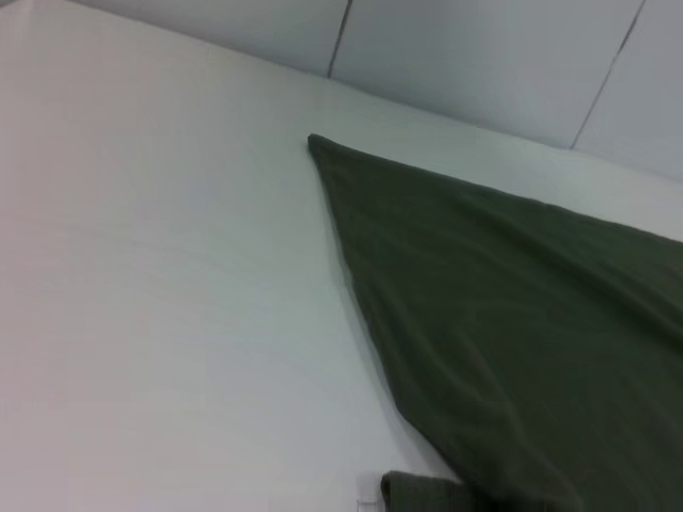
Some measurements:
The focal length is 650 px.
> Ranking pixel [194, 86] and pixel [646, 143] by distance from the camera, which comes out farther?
pixel [646, 143]
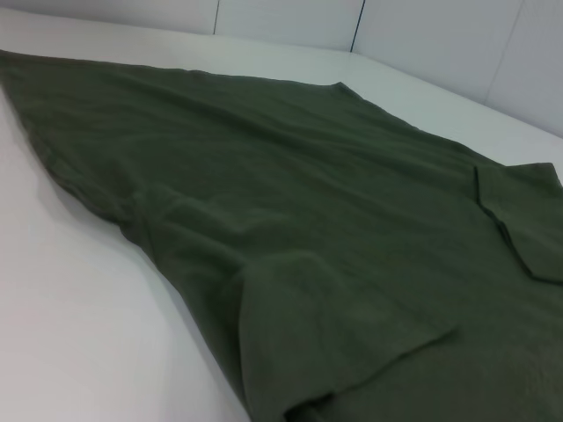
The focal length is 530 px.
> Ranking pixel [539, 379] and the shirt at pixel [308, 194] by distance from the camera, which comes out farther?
shirt at pixel [308, 194]
